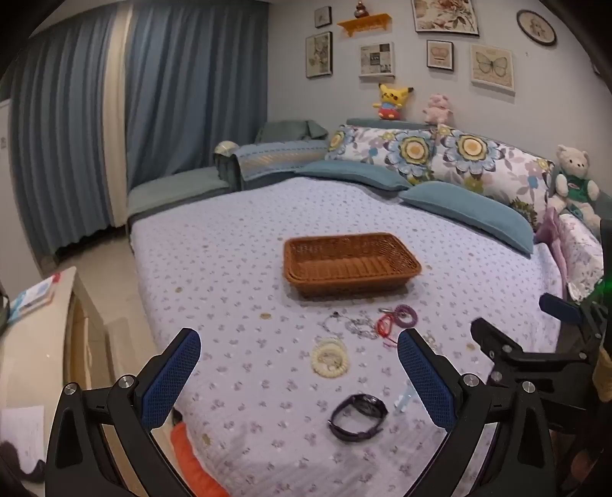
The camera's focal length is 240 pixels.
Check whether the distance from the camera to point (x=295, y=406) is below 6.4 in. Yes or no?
no
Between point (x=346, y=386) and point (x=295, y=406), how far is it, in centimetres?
7.9 cm
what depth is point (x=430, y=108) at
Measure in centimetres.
102.3 cm
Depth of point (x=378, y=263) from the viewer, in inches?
22.5 in
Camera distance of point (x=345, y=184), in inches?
43.7 in
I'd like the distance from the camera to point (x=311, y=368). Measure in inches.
12.8 in
